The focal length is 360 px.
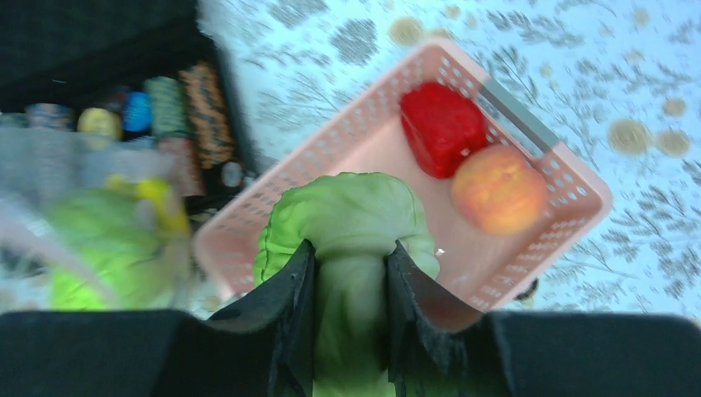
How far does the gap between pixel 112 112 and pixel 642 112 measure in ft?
1.936

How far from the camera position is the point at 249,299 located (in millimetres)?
84

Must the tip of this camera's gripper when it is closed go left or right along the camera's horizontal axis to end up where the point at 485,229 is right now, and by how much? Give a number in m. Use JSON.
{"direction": "right", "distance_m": 0.118}

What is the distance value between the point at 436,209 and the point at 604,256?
0.545 ft

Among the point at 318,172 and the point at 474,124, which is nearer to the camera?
the point at 474,124

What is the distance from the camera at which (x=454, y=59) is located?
0.316m

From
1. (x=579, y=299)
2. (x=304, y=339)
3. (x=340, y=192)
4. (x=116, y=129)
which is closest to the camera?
(x=304, y=339)

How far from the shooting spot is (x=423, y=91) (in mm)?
348

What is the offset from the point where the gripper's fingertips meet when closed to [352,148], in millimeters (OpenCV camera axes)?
(-1, -77, 241)

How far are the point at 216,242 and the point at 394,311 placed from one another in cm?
27.1

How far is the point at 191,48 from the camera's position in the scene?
40.8cm

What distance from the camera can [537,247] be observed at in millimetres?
324

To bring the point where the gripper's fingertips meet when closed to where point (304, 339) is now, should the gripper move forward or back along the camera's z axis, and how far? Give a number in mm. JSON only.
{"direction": "back", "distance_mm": 61}

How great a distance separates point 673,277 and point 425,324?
39.7 cm

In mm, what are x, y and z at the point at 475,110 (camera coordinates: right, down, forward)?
(110, -83, 322)

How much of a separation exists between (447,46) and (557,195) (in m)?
0.168

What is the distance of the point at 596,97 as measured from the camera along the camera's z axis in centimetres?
37.3

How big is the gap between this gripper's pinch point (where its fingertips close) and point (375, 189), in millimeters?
28

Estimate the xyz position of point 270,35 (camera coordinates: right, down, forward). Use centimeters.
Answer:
(-10.3, -20.6, 43.9)

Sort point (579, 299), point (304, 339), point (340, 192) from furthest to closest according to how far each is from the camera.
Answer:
1. point (579, 299)
2. point (340, 192)
3. point (304, 339)

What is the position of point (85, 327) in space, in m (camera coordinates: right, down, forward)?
(-0.025, 0.012, 0.033)

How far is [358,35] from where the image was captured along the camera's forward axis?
1.389ft

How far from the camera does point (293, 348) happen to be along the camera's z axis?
7.3 centimetres

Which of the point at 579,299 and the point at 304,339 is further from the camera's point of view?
the point at 579,299

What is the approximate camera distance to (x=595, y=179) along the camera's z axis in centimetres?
27.9

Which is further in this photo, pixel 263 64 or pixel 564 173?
pixel 263 64

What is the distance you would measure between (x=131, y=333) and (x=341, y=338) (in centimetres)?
8.0
